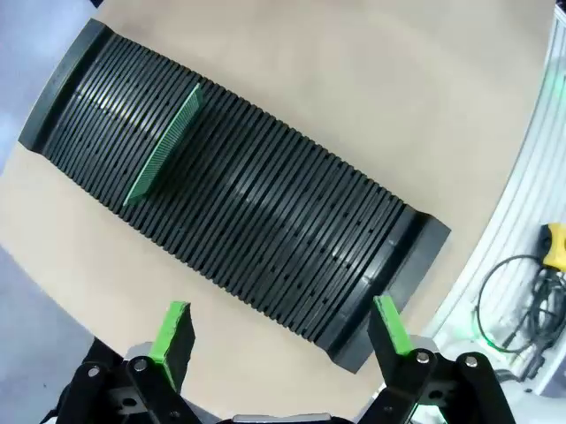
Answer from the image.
[INFO] width of the black slotted rack in scene: 6.8 inches
[INFO] distance from camera to the black slotted rack: 12.3 inches
